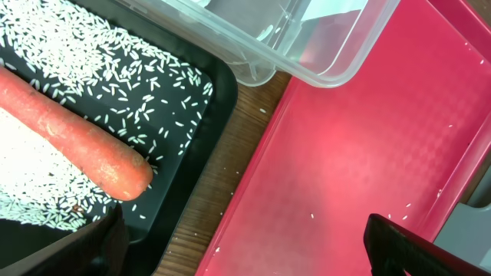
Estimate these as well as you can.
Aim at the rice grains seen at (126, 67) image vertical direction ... Up.
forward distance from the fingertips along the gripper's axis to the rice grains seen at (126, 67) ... 0.12 m.
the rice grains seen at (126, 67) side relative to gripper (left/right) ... Left.
